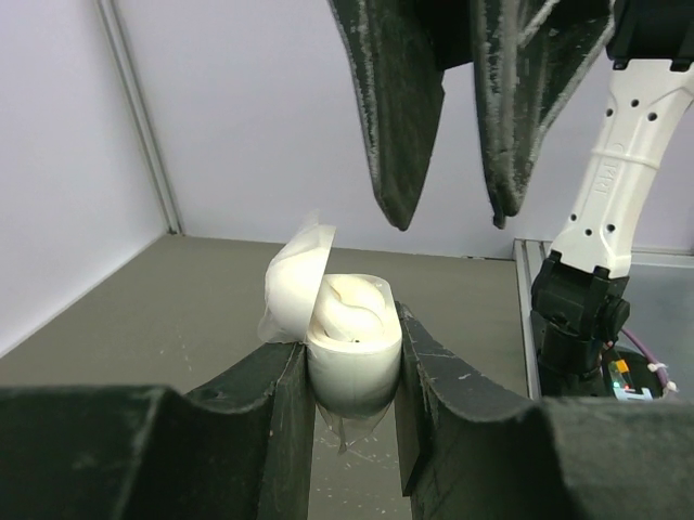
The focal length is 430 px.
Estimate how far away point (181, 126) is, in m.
0.831
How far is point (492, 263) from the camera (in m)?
0.723
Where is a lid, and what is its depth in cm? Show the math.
Position in the image: (295, 271)
Endpoints: (266, 274), (317, 289)
Apparent size = √((317 - 266)² + (289 - 274)²) = 53 px
Physical size ≈ 1.4 cm
Distance = focal length · physical size / apparent size = 430 · 1.4 / 53 = 11.4 cm
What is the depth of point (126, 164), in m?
0.822
